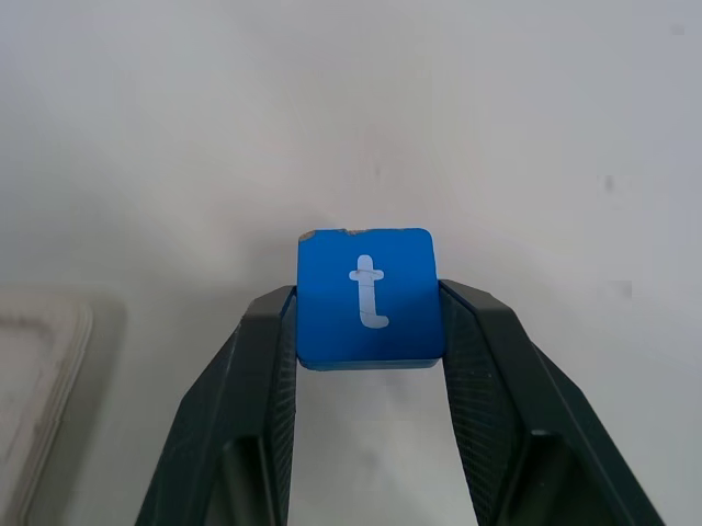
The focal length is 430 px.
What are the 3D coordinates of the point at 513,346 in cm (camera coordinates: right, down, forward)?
(2.7, 1.3, 6.8)

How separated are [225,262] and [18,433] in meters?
0.066

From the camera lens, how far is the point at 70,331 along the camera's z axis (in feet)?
0.384

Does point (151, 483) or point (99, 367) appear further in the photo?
point (99, 367)

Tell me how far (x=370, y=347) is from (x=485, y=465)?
0.031m

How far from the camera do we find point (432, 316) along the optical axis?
0.093m

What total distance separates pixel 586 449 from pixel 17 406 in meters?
0.126

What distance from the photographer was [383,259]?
3.94 inches

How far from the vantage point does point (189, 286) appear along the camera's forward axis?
128 millimetres

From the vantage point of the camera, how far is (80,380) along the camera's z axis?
113 millimetres

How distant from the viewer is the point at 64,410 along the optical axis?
109mm

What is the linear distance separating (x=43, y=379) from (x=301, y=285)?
2.89 inches

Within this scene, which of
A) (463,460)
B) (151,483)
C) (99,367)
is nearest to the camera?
(151,483)

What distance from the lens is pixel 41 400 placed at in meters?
0.108

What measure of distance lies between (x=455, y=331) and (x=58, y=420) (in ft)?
0.328

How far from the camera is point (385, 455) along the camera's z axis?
98mm

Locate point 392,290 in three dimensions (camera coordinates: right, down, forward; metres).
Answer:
(0.010, 0.006, 0.096)

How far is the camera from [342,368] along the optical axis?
0.095 meters

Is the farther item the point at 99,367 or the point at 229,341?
the point at 99,367

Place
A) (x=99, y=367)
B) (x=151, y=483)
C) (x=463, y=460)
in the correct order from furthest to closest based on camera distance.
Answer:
(x=99, y=367)
(x=463, y=460)
(x=151, y=483)

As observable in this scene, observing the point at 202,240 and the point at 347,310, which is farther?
the point at 202,240

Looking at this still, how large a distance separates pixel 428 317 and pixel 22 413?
10.3cm

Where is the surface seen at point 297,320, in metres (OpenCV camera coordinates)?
(-0.010, 0.013, 0.095)
